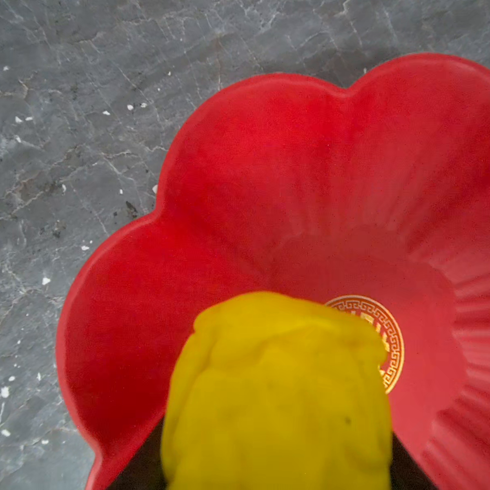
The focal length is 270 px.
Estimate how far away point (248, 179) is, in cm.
12.7
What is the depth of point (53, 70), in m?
0.154
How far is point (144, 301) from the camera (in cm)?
11.9
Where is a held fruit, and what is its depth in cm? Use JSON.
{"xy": [278, 390], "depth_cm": 6.0}
